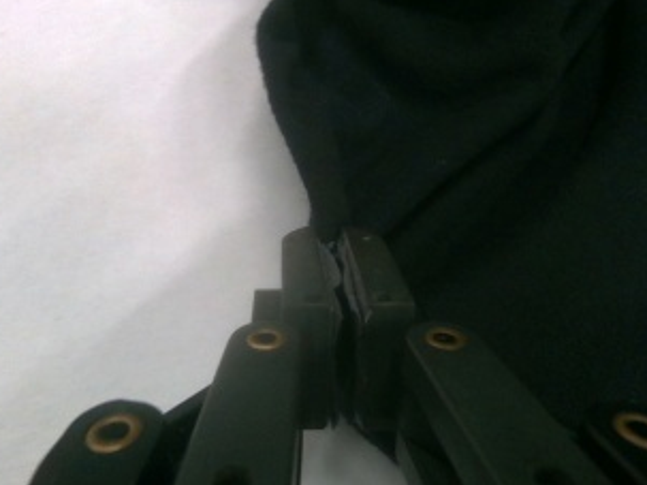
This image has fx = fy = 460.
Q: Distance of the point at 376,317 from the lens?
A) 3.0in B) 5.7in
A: A
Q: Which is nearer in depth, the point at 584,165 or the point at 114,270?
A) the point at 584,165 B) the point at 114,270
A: B
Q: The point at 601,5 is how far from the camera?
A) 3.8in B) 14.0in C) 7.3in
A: C
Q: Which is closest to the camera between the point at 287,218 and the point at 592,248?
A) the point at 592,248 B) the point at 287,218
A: B
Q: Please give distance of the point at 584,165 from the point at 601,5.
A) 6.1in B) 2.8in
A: B
